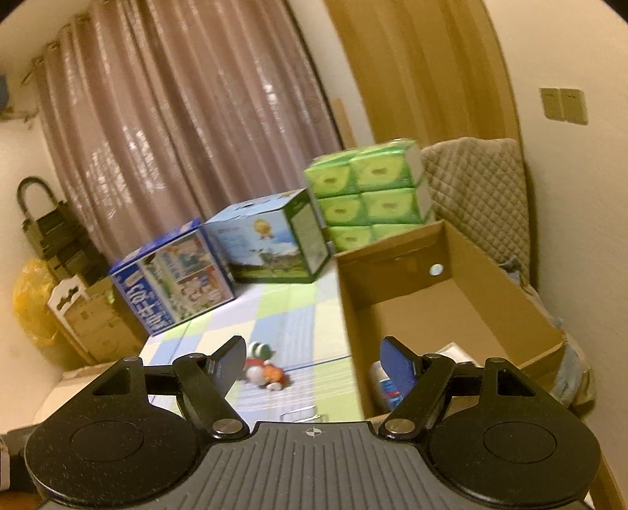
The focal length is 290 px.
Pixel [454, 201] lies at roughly 751 mm from the camera.
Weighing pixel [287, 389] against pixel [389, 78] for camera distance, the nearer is pixel [287, 389].
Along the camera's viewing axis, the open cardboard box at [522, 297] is 279 mm out.
